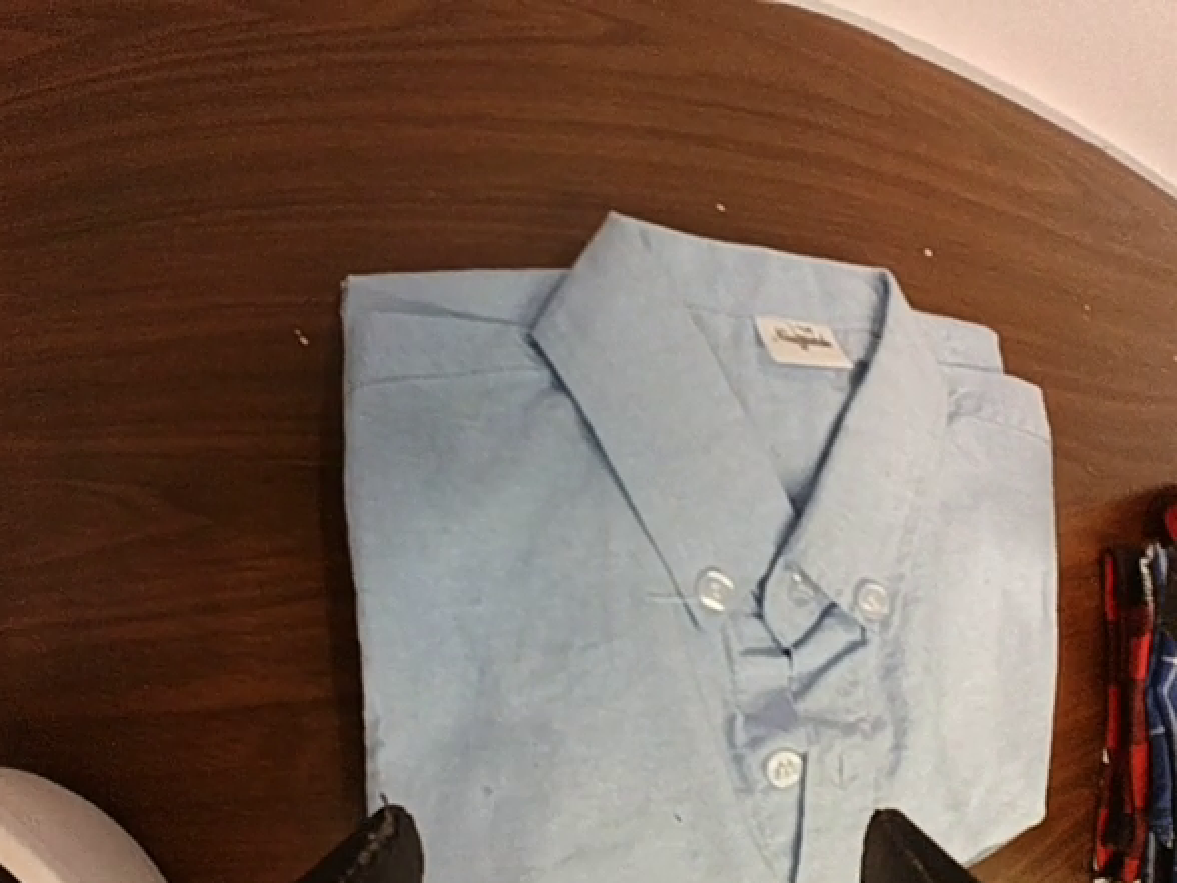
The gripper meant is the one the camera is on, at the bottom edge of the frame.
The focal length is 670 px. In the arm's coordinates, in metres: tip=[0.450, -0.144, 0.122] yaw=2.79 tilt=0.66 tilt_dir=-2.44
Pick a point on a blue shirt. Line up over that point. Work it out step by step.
Blue shirt: at (697, 603)
Spot straight below the gripper: (530, 739)
Gap right in the image ≈ 0.048 m
Gap up in the image ≈ 0.036 m
Image right, in the arm's axes = (cos(yaw), sin(yaw)) = (cos(2.79), sin(2.79)) = (-0.939, 0.344)
Image up, in the arm's axes = (-sin(yaw), cos(yaw)) = (-0.344, -0.939)
Move = gap right × image right + gap up × image up = 0.048 × (-0.939, 0.344) + 0.036 × (-0.344, -0.939) = (-0.057, -0.017) m
New position = tip + move = (0.450, -0.144) + (-0.057, -0.017) = (0.393, -0.161) m
Distance to move = √((-0.057)² + (-0.017)²) = 0.059 m
Already lined up (within 0.02 m)? 0.059 ≥ 0.02, so no
